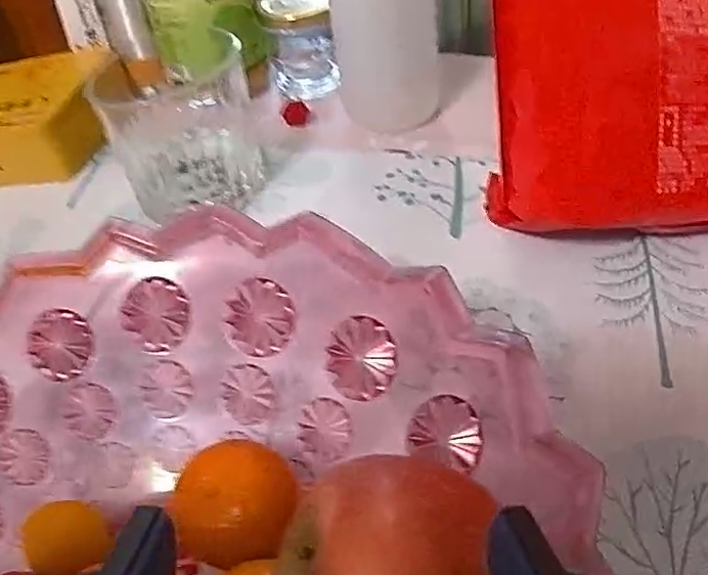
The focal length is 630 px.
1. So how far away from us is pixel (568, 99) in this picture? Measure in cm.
around 25.4 centimetres
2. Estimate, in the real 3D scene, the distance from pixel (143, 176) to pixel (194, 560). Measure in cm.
around 20.6 centimetres
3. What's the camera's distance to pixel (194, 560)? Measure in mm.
around 209 millimetres
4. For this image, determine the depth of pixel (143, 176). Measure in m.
around 0.324 metres
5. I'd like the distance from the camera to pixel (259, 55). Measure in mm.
around 397 millimetres
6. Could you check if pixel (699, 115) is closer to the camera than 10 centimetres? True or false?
false
